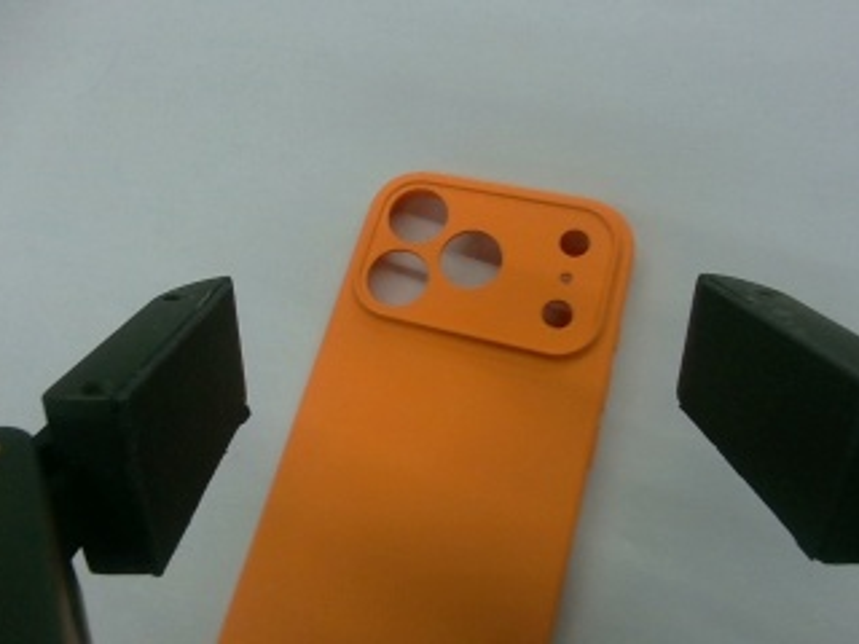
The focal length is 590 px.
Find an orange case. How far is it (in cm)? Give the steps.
Pixel: (412, 546)
Edge pixels: (304, 397), (589, 463)
Apparent span = sqrt((589 - 304)^2 + (463 - 397)^2) = 293 px
True span: about 7.4 cm
Depth = focal length * true span / apparent span = 590 * 7.4 / 293 = 14.9 cm
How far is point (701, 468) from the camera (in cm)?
14.2
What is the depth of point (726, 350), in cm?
9.1
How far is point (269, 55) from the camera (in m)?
0.211
